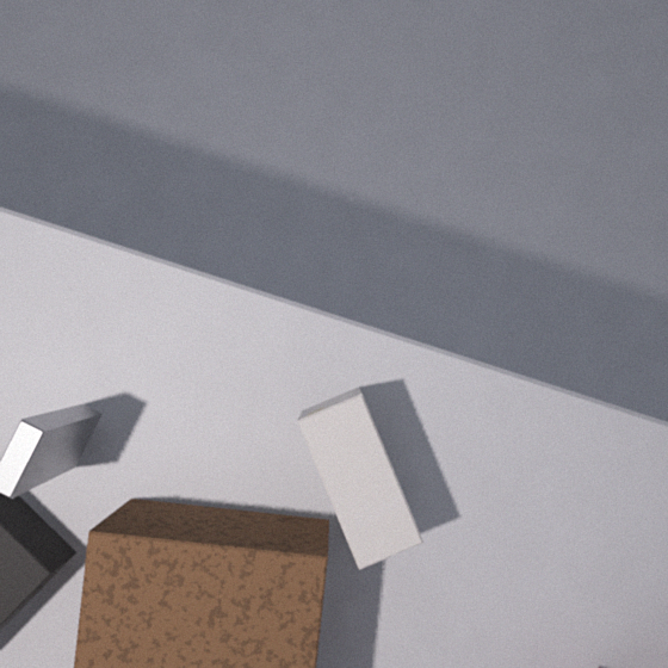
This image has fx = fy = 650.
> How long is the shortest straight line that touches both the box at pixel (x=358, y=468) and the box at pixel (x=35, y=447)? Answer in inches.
3 in
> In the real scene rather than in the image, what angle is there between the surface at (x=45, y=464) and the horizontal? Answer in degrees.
90 degrees
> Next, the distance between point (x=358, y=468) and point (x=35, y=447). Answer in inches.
4 in
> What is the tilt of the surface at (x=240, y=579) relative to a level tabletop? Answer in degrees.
0 degrees
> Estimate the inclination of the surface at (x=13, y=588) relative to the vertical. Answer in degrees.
90 degrees
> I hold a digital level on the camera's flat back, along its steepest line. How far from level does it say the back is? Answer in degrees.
1 degree
